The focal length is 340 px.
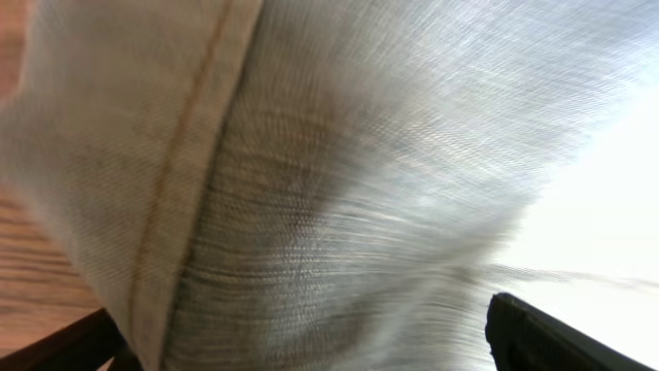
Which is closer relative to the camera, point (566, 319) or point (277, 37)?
point (277, 37)

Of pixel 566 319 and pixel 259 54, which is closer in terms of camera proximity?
pixel 259 54

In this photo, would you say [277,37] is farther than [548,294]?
No

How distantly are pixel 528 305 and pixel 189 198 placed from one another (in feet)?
0.322

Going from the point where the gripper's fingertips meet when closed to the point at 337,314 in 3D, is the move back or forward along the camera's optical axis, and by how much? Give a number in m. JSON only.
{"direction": "forward", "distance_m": 0.019}

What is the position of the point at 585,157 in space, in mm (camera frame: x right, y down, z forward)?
(83, -10, 107)

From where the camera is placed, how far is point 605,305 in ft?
0.392

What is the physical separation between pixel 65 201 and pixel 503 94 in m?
0.140

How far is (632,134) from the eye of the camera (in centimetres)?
10.6

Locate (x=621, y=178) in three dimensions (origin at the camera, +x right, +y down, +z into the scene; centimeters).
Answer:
(9.6, -0.3, 10.9)

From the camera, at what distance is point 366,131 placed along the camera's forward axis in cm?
10.4

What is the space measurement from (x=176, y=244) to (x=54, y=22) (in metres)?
0.071

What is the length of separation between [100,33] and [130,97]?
0.019 metres

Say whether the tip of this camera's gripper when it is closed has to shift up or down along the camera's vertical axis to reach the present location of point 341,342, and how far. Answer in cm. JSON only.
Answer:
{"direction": "down", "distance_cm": 2.1}

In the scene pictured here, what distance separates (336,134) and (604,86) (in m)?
0.085

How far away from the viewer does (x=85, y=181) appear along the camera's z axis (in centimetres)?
10.2

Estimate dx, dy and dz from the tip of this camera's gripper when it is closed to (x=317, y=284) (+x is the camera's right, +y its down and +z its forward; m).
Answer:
(-0.003, -0.001, 0.016)

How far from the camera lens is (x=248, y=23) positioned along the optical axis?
0.311 feet

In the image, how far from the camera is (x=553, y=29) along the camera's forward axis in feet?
0.322

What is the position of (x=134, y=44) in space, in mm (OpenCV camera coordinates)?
(-57, -41, 96)

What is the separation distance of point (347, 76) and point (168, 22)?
5.4 cm

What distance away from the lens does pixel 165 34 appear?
0.313 feet

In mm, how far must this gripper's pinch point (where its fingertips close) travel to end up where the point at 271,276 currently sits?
23

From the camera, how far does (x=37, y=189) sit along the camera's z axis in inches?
4.03

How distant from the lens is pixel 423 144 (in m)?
0.105
